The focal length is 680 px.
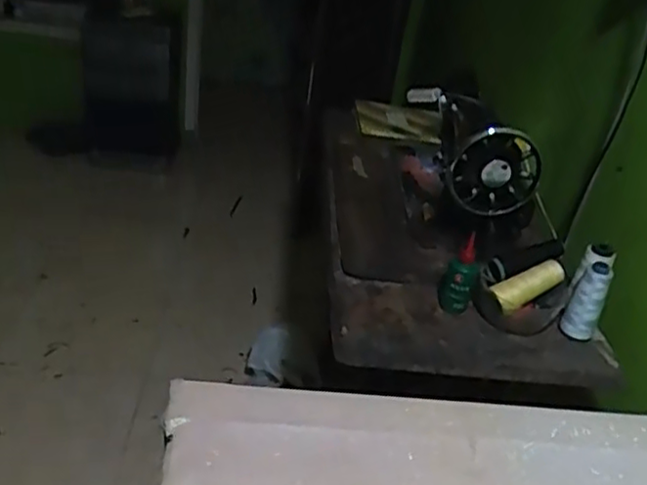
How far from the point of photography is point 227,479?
0.681m

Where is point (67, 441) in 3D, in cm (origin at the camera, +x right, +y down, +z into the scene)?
(-62.2, 48.4, 166.3)

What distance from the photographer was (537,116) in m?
1.392

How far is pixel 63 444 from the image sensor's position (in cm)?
165.5

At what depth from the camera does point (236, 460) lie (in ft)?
2.314

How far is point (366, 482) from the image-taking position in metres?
0.696

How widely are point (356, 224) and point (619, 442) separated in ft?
1.966

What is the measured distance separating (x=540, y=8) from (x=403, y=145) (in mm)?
384

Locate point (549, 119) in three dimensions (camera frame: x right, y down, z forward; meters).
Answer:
(0.463, -0.251, 1.398)

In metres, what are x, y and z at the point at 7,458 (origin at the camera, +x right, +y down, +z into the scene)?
(-0.735, 0.501, 1.589)

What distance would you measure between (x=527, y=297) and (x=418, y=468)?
13.76 inches

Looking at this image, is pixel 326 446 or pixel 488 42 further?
pixel 488 42

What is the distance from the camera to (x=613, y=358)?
96.0 centimetres

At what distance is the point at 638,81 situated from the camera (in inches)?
40.24

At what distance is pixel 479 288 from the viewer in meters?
0.970

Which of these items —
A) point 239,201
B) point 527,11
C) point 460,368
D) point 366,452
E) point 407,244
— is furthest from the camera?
point 239,201

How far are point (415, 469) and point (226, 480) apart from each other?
0.197 metres

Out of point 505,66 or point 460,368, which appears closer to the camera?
point 460,368

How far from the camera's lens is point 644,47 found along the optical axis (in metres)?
1.030

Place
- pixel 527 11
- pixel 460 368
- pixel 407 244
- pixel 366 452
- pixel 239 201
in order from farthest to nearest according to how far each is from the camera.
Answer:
pixel 239 201 → pixel 527 11 → pixel 407 244 → pixel 460 368 → pixel 366 452

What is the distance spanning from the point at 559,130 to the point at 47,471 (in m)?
1.373
